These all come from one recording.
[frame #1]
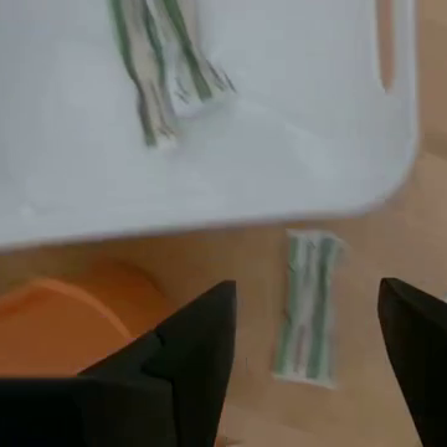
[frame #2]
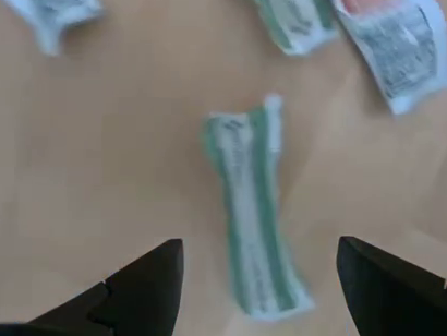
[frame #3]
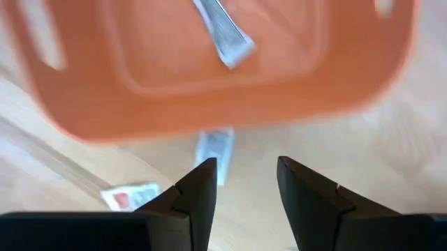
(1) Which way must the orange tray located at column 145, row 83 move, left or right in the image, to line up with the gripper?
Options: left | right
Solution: right
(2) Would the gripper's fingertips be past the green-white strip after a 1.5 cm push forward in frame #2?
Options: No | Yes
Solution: No
